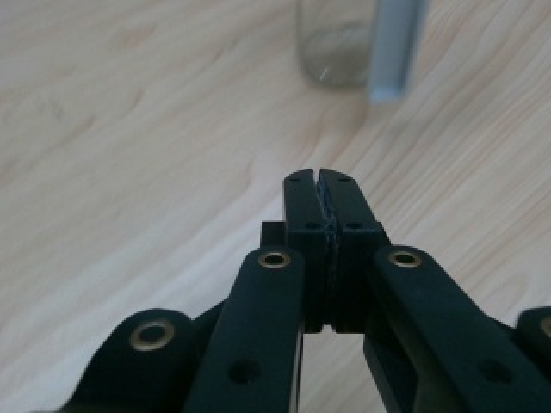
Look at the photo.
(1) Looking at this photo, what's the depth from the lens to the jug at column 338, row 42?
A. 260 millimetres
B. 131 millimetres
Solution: A
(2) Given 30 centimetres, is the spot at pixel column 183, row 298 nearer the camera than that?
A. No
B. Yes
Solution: B
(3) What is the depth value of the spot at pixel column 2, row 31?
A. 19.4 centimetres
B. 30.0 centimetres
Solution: B
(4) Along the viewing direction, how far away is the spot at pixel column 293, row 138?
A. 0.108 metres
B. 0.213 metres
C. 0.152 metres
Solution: B
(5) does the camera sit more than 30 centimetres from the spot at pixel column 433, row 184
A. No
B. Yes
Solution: A
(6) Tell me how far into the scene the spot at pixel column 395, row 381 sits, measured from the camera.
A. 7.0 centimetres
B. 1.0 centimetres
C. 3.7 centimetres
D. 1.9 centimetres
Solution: A
